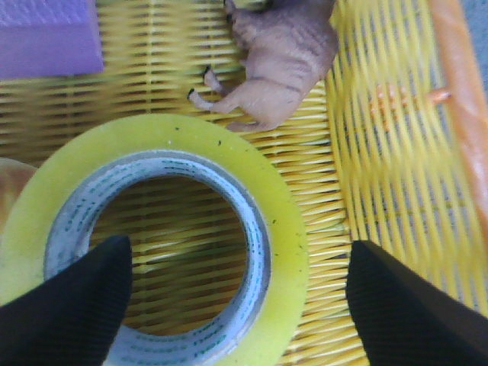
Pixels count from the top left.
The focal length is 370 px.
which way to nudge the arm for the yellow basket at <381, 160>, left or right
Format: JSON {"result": "right"}
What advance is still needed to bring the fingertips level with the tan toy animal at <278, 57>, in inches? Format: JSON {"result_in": 3.7}
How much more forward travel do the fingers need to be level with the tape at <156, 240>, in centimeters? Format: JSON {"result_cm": 6.5}
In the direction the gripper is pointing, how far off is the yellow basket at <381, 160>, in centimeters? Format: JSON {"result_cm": 8.1}
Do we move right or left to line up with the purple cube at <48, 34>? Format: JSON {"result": "left"}
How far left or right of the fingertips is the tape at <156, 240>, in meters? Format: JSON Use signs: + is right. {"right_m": -0.046}
